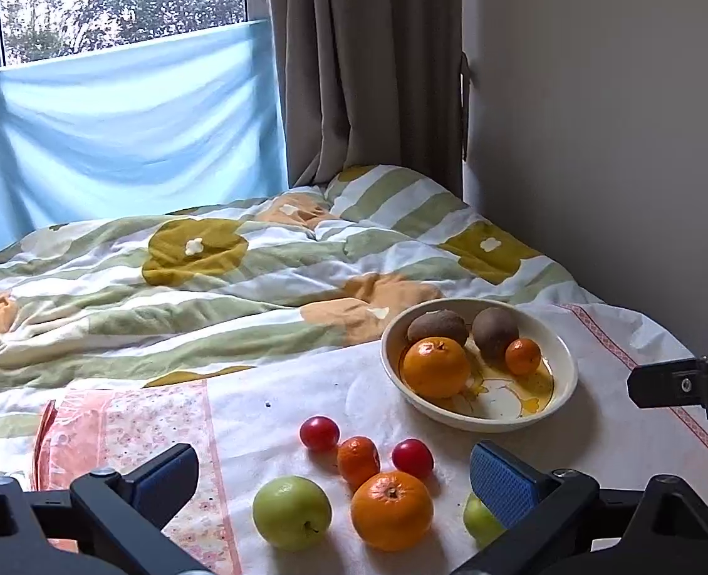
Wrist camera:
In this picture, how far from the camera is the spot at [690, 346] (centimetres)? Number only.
85.7

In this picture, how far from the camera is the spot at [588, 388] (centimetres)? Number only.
44.4

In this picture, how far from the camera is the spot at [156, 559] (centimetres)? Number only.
6.1

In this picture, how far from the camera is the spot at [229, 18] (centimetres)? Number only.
135.7

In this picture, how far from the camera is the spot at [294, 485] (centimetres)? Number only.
30.0

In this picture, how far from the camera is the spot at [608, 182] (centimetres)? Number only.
102.7

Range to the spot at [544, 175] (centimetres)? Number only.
124.9

